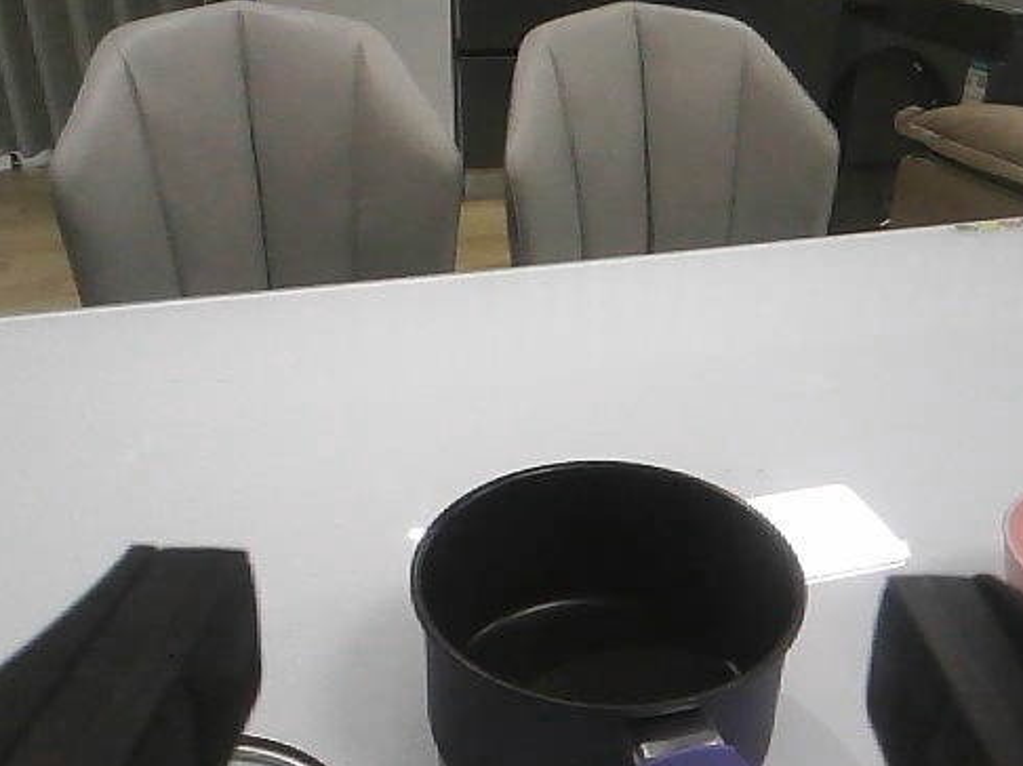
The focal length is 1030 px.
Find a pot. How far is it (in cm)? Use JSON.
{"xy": [609, 605], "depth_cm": 54.1}
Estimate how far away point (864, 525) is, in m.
0.62
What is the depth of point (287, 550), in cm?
58.5
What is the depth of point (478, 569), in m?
0.51
